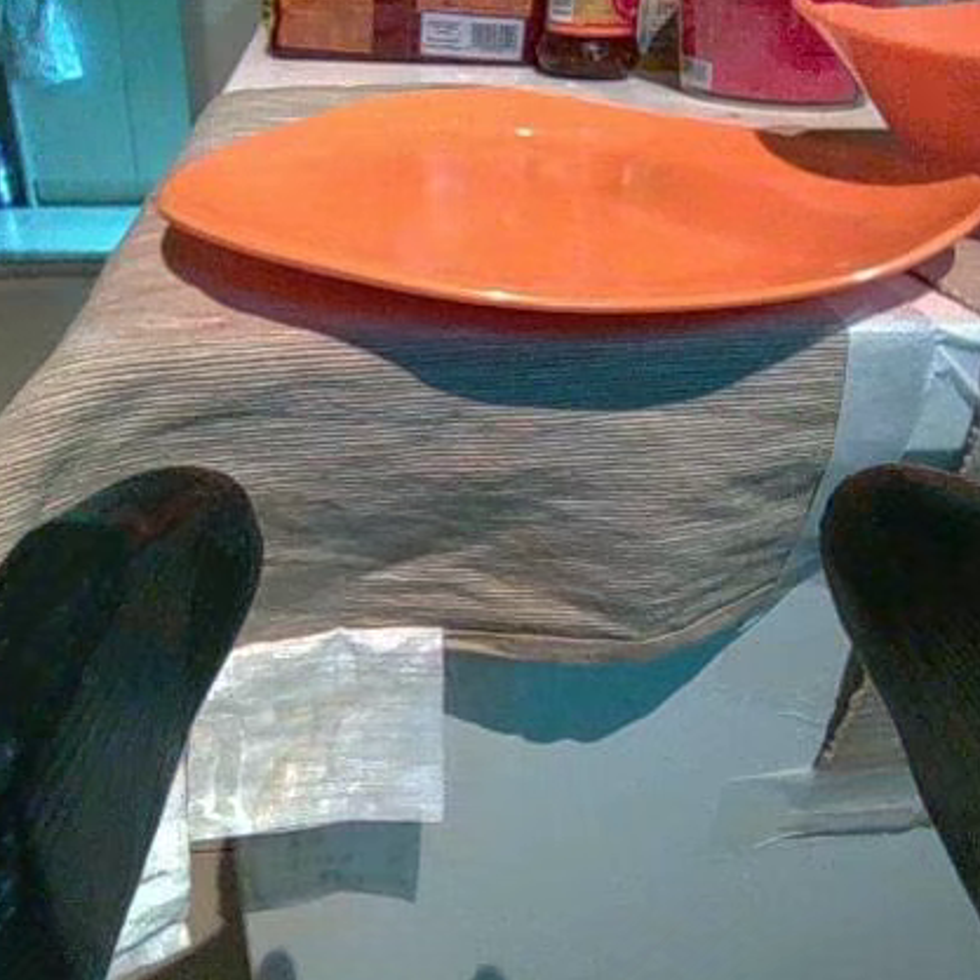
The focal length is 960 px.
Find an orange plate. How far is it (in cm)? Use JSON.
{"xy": [722, 229], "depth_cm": 28.3}
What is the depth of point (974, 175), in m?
0.298
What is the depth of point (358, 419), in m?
0.218
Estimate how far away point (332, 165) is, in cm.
31.6
